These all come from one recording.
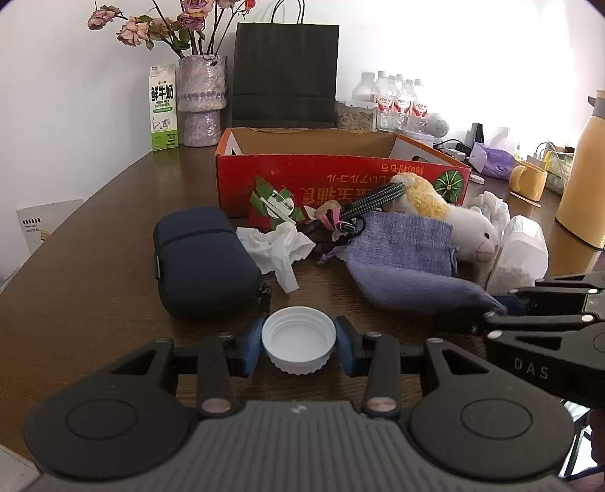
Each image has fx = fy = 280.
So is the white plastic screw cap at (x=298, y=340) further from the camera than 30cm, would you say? no
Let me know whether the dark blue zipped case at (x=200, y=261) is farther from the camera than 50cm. no
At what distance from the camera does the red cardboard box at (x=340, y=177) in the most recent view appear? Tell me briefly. Roughly 30.6cm.
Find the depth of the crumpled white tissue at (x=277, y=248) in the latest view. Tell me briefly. The depth is 21.8cm.
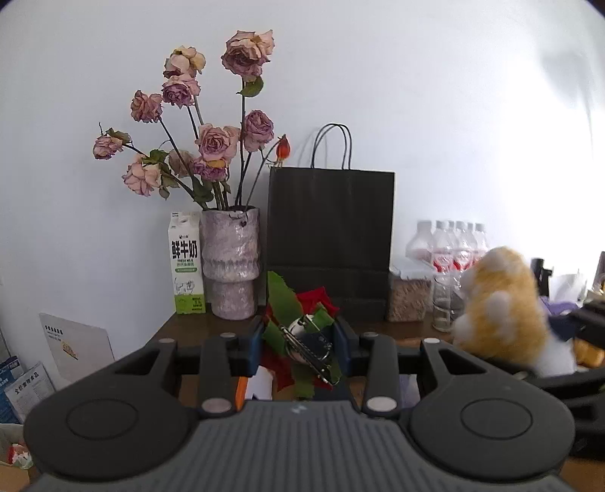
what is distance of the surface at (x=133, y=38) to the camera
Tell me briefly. About 55.1cm from the camera.
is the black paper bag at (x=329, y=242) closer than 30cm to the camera no
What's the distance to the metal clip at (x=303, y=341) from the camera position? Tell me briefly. It's roughly 13.5cm from the lens.
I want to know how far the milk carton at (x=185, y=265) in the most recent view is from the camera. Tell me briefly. About 59.9cm from the camera.
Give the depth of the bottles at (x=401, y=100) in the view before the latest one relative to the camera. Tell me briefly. Approximately 70.7cm.
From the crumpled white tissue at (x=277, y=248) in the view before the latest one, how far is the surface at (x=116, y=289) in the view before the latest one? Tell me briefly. About 14.4cm apart.
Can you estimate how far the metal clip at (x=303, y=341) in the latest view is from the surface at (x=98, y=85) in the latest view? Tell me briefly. approx 95.0cm
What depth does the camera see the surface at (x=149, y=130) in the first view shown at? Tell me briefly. 70.4cm.
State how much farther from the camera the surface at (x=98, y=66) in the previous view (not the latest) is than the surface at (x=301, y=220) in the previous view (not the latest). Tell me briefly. Around 29.0cm deeper.
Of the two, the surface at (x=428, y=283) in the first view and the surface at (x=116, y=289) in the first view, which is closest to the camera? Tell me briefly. Pretty sure it's the surface at (x=428, y=283) in the first view.
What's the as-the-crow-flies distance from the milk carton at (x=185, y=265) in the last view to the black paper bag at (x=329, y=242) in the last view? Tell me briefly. approx 32.1cm
